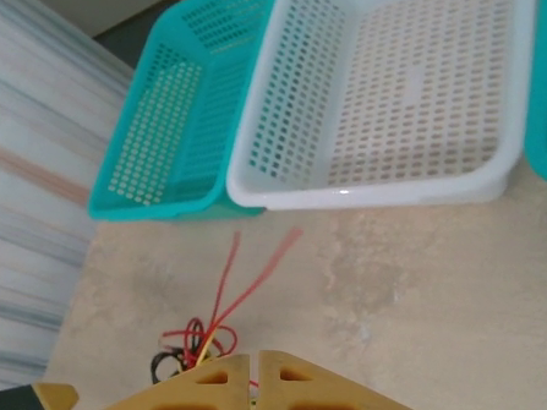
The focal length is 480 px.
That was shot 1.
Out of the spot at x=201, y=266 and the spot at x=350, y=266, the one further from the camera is the spot at x=201, y=266.
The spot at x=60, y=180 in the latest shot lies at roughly 84 cm from the camera.
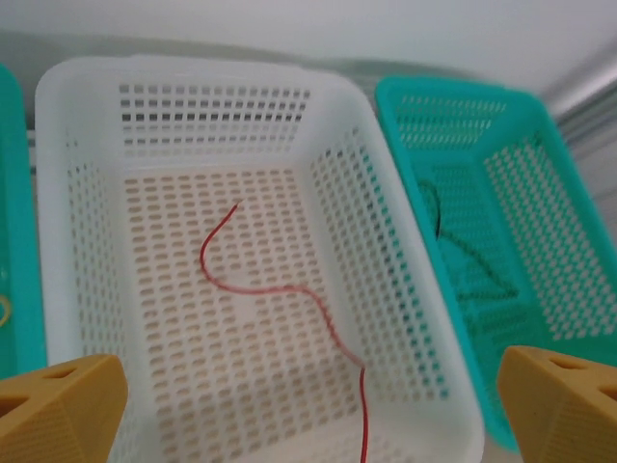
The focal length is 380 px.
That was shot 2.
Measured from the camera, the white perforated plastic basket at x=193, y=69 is 30 cm away.
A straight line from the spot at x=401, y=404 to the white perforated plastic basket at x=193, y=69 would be 33 cm long.
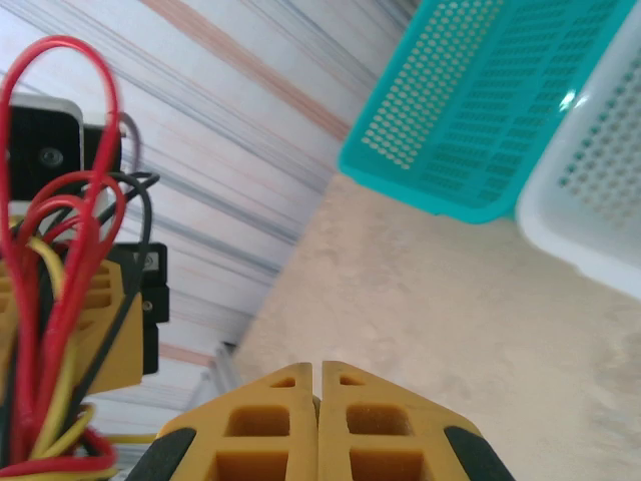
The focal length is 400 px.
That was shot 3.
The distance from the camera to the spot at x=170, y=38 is 58 cm.
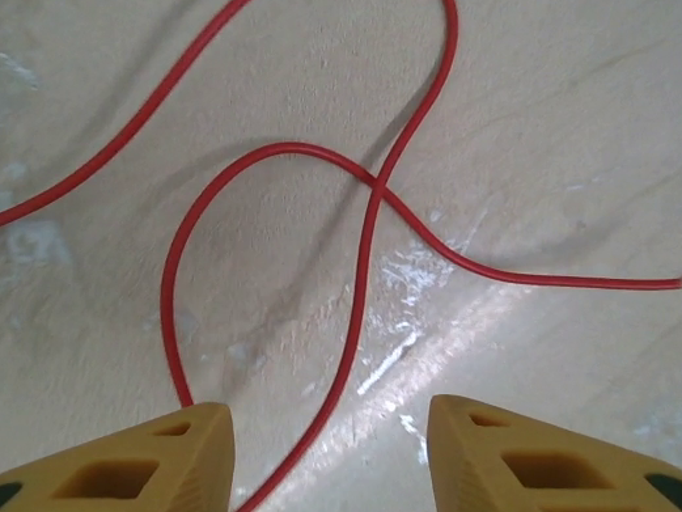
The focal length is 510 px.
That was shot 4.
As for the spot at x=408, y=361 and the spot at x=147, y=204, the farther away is the spot at x=408, y=361.
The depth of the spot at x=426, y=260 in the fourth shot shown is 16 cm.
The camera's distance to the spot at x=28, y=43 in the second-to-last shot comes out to 51 cm.
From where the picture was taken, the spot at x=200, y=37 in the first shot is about 75 cm away.
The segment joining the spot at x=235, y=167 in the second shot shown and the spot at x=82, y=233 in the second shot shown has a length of 17 cm.
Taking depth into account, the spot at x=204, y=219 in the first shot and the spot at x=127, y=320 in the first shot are 18 cm apart.
